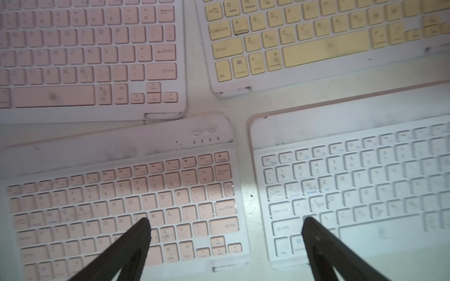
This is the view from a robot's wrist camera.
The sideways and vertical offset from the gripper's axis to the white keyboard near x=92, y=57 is 13.0 cm left and 8.4 cm up.
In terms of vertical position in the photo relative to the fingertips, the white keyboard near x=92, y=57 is further up.
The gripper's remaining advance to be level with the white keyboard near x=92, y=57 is 10.8 cm.
